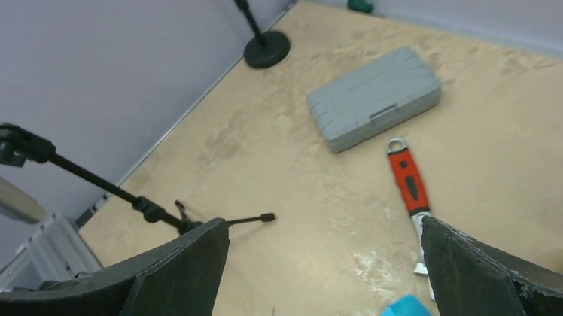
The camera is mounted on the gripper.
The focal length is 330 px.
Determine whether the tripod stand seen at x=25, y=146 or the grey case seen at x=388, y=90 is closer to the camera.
The tripod stand

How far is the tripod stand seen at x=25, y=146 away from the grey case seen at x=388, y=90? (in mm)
440mm

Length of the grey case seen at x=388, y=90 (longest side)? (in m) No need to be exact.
0.20m

